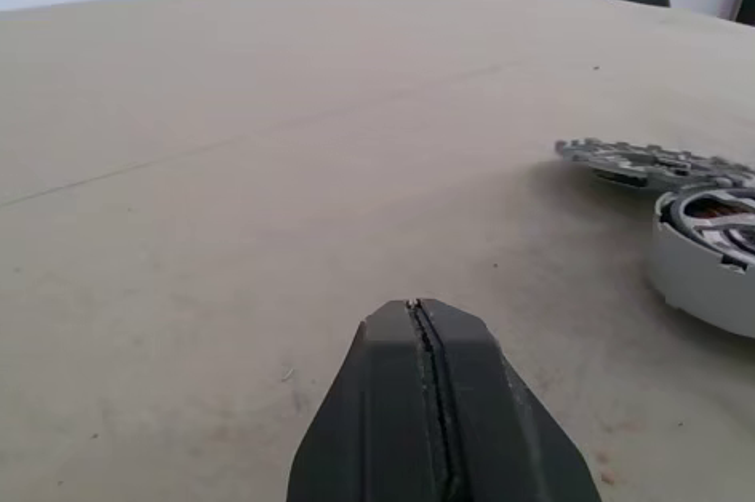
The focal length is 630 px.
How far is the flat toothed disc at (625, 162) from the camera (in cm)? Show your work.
Actual size: about 8.9 cm
Edges: (556, 149), (752, 186)
Size in the image = sqrt((752 - 556)^2 + (186 - 149)^2) = 199 px
Distance from the camera = focal length * actual size / size in the image = 630 * 8.9 / 199 = 28.2 cm
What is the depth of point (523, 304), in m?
0.213
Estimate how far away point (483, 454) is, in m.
0.061
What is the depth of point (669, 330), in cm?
20.5
